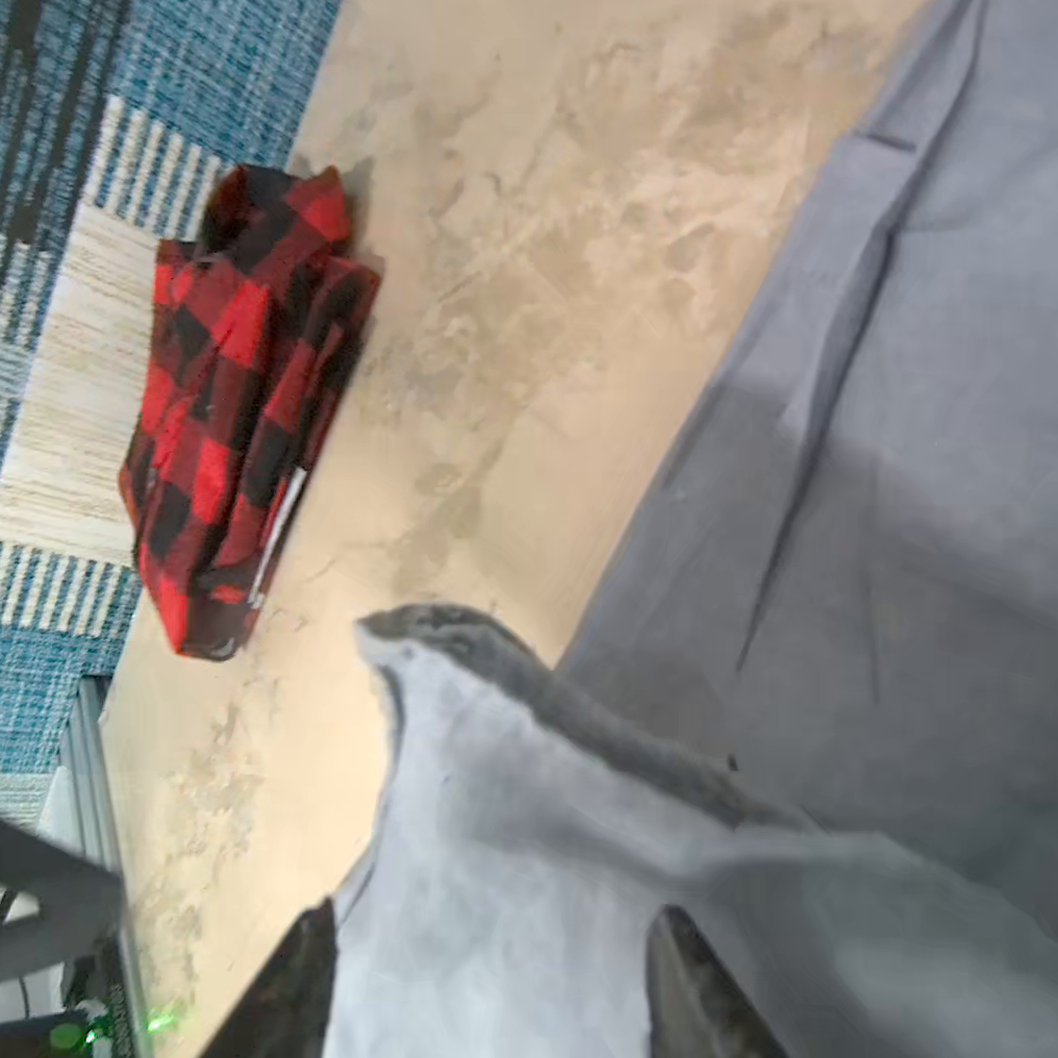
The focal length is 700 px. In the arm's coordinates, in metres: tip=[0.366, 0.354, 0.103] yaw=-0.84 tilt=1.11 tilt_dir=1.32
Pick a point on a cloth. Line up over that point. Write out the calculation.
Cloth: pixel (262, 299)
Going straight down, the gripper lands at: (749, 918)
Error right in the picture ≈ -0.192 m
Error up in the picture ≈ 0.241 m
Picture right, in the arm's axes = (cos(yaw), sin(yaw)) = (cos(-0.84), sin(-0.84)) = (0.667, -0.745)
Picture up, in the arm's axes = (-sin(yaw), cos(yaw)) = (0.745, 0.667)
Move = error right * picture right + error up * picture up = -0.192 * (0.667, -0.745) + 0.241 * (0.745, 0.667) = (0.051, 0.304) m
Target = tip + move = (0.366, 0.354) + (0.051, 0.304) = (0.417, 0.658) m
Distance to move = sqrt(0.051^2 + 0.304^2) = 0.308 m
Lined up already (within 0.02 m)? 0.308 >= 0.02, so no
